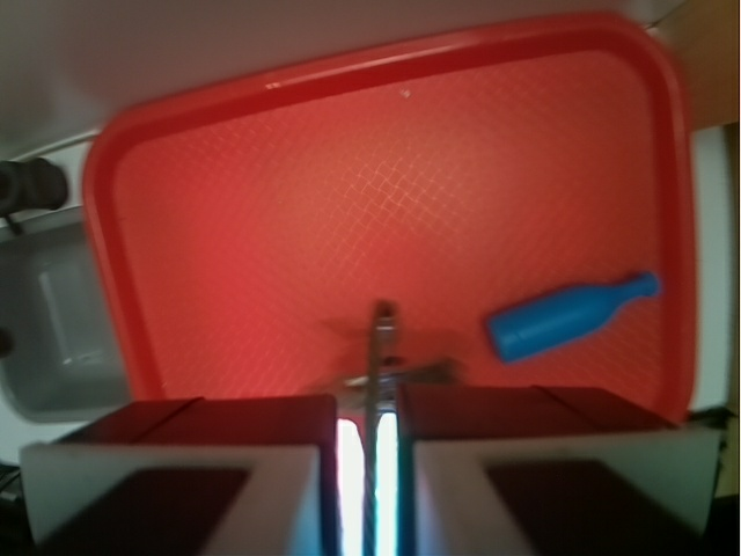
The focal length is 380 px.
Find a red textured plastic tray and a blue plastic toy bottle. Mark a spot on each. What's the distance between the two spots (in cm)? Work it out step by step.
Red textured plastic tray: at (461, 174), depth ≈ 25.3 cm
Blue plastic toy bottle: at (551, 321), depth ≈ 23.8 cm
Offset in the image plane ≈ 11.0 cm
Depth offset = 25.3 - 23.8 = 1.5 cm
Straight-line distance = sqrt(offset in the image plane^2 + depth offset^2) = sqrt(11.0^2 + 1.5^2) = 11.1 cm
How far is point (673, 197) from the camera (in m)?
0.23
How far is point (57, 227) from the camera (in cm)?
29.3
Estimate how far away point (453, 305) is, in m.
0.27
